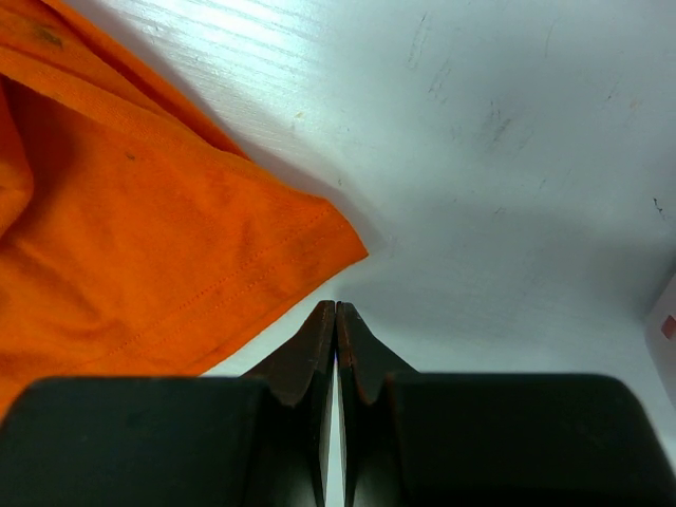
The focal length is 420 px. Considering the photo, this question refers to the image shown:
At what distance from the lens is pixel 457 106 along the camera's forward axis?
12.8 centimetres

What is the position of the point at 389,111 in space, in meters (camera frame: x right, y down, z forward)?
(0.017, -0.044, 0.129)

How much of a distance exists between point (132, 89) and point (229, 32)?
0.033 meters

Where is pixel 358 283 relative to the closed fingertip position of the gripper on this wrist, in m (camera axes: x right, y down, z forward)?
(0.009, -0.009, 0.007)

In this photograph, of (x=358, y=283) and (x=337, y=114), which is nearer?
(x=337, y=114)

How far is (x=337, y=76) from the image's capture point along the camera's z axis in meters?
0.126

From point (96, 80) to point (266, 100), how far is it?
0.153 ft

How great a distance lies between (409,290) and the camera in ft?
0.514

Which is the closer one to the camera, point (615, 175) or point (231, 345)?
point (615, 175)

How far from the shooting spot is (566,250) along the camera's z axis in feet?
0.485

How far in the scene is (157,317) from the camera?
0.521 feet

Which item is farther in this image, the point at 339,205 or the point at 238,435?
the point at 339,205

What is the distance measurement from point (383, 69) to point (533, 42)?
0.044m

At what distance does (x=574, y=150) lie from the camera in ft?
0.435

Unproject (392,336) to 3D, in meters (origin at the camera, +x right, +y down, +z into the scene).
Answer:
(0.023, 0.034, 0.166)

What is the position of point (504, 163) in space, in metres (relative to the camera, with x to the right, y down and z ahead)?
(0.055, -0.029, 0.135)

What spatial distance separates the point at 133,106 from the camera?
0.340 ft

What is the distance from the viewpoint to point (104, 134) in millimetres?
131

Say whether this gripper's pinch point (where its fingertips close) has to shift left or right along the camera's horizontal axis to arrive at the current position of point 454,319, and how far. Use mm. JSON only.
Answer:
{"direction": "right", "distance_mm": 47}

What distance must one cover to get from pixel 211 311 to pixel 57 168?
70mm

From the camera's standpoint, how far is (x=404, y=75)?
12.5 cm

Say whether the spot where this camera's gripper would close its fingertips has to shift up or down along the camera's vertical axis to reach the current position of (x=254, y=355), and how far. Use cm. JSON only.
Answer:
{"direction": "down", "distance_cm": 2.2}

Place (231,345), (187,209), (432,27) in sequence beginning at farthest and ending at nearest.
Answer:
(231,345) → (187,209) → (432,27)

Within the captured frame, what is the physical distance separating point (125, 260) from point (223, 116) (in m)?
0.064

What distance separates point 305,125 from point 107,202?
7.2 cm

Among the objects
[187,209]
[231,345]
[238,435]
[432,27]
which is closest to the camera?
[238,435]

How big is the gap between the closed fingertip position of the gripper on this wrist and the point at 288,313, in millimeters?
22
